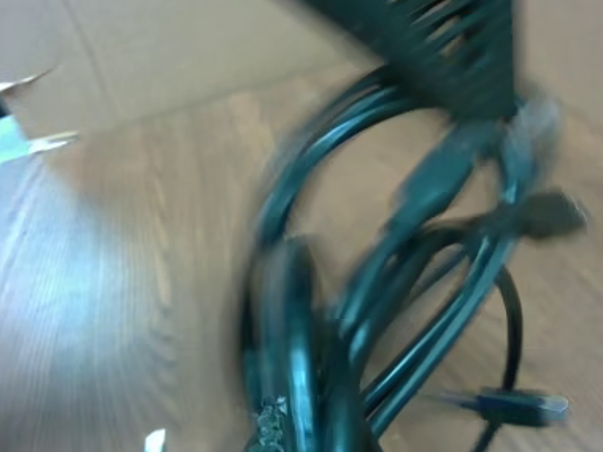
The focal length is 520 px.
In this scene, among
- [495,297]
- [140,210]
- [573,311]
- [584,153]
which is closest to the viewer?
[573,311]

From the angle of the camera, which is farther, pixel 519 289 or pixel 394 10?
pixel 519 289

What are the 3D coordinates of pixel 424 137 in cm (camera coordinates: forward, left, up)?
(67.9, -16.3, 11.7)

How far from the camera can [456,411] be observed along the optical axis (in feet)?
1.240

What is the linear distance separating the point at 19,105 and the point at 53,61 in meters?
0.094

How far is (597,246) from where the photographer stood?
1.549 ft

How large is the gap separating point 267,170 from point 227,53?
0.933 feet

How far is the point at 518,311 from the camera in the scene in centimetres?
43.3

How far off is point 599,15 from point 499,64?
0.583 metres

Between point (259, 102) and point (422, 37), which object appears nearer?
point (422, 37)

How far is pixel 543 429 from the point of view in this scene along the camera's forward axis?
1.156 ft

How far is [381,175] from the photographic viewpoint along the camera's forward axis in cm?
63.0

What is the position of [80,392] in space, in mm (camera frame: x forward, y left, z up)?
(467, 198, -150)

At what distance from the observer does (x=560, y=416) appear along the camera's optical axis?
1.172 ft

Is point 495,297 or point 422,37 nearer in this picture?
point 422,37

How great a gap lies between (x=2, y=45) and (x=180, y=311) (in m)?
0.534

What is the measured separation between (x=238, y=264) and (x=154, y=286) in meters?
0.092

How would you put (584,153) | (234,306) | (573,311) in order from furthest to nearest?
(584,153) → (234,306) → (573,311)

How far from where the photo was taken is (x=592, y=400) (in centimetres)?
36.1

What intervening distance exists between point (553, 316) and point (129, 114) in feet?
2.387

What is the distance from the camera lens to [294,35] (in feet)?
2.869

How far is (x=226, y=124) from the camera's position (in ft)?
2.681

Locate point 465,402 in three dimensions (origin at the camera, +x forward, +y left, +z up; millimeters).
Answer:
(378, -124, -133)
